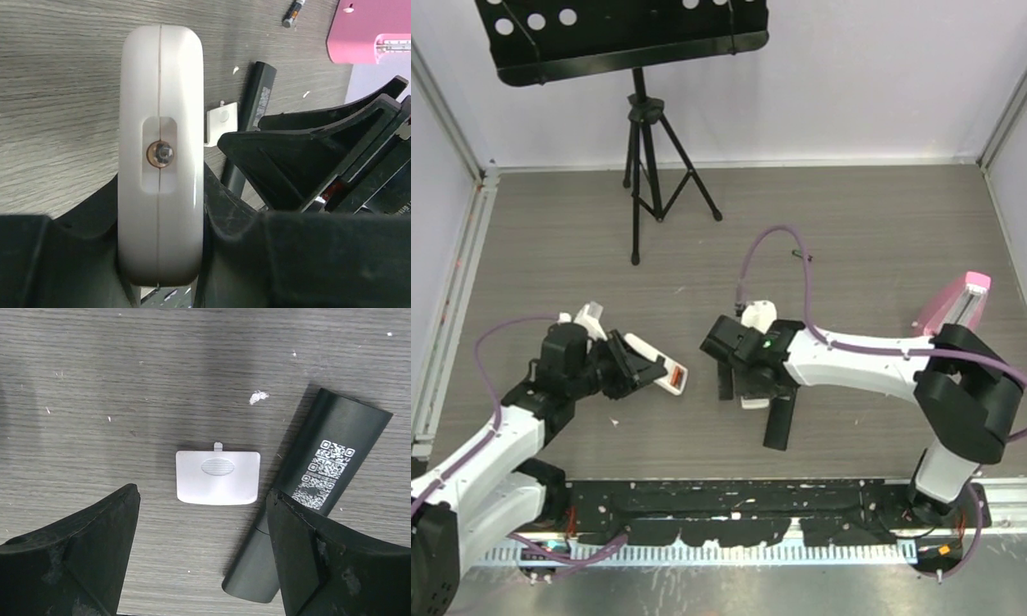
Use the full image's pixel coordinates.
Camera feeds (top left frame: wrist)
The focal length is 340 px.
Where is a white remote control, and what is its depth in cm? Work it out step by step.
Position in the image: (160, 144)
Opposite edges: (160, 25), (160, 285)
Size in the image = 285 - 25 = 260 px
Physical size ≈ 5.9 cm
Depth = focal length · physical size / size in the image = 340 · 5.9 / 260 = 7.7 cm
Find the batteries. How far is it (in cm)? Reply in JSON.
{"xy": [292, 12], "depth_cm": 37.6}
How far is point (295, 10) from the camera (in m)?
0.376
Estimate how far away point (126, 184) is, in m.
0.075
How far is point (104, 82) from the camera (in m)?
0.198
